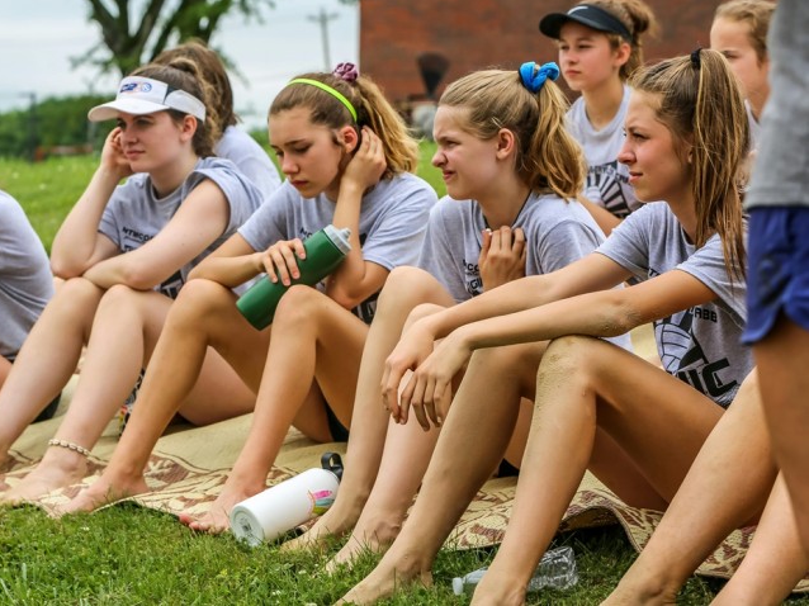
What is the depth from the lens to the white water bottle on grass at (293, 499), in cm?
734.8
